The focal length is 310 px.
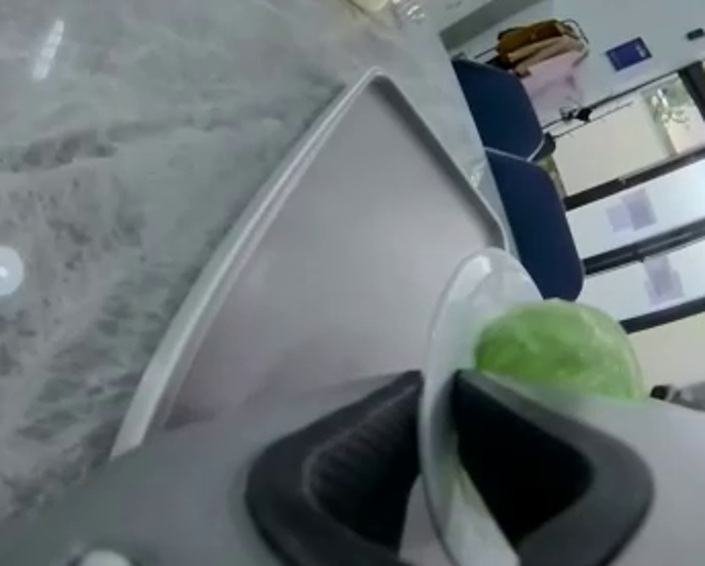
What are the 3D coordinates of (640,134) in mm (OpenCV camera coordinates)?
(3043, -1508, 2119)

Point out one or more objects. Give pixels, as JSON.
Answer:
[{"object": "cabbage", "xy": [558, 351]}]

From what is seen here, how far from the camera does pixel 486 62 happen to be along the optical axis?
2.635 m

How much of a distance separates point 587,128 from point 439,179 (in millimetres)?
3662

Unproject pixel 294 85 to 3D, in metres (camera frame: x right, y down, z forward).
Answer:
(-0.051, -0.145, 0.206)

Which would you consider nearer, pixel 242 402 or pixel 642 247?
pixel 242 402

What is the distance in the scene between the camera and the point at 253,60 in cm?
18.4

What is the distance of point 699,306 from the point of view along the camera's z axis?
208.8cm

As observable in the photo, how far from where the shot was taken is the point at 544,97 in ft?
8.139

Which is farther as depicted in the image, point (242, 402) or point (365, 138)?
point (365, 138)

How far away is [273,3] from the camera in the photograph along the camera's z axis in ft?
0.663

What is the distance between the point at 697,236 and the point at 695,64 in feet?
6.471

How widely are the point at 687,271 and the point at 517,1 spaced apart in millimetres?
3773

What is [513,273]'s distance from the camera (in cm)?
13.1

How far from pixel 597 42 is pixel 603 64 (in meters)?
0.299

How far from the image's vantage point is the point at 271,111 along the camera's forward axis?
0.189 meters

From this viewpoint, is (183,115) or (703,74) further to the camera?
(703,74)

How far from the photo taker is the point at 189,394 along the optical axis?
0.126 metres
